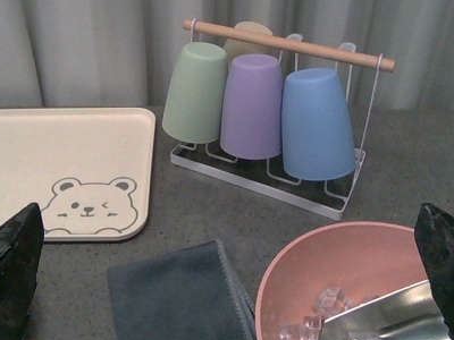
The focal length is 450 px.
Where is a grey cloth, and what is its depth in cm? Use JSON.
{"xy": [179, 303], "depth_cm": 42.1}
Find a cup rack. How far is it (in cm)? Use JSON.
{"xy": [326, 198], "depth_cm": 54.4}
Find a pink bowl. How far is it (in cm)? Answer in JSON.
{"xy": [364, 257], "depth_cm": 38.6}
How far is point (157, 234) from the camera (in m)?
0.509
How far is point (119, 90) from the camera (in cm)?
73.9
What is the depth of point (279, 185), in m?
0.564
